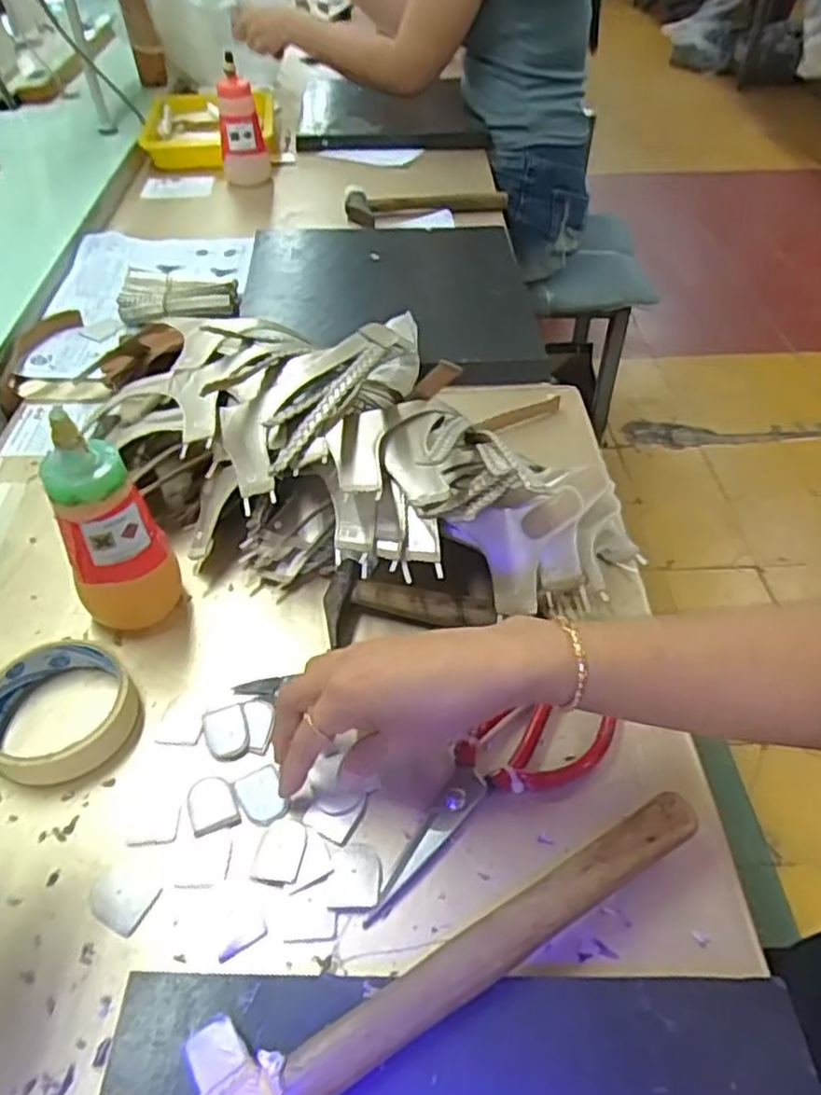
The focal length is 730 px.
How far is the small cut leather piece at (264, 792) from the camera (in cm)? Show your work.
Opposite edges: (248, 774), (272, 822)
True size ≈ 3.1 cm
Size in the image = √((272 - 248)² + (822 - 774)²) = 54 px
Distance = focal length × true size / size in the image = 730 × 3.1 / 54 = 41.9 cm
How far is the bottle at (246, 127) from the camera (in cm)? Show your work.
Opposite edges: (230, 51), (242, 188)
True size ≈ 18.6 cm
Size in the image = √((242 - 230)² + (188 - 51)²) = 138 px
Distance = focal length × true size / size in the image = 730 × 18.6 / 138 = 98.4 cm
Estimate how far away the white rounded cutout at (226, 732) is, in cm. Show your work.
Opposite edges: (228, 705), (228, 762)
True size ≈ 3.4 cm
Size in the image = 762 - 705 = 57 px
Distance = focal length × true size / size in the image = 730 × 3.4 / 57 = 43.5 cm
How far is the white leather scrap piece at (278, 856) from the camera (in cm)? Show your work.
Opposite edges: (290, 819), (269, 885)
True size ≈ 3.7 cm
Size in the image = √((290 - 269)² + (885 - 819)²) = 69 px
Distance = focal length × true size / size in the image = 730 × 3.7 / 69 = 39.1 cm
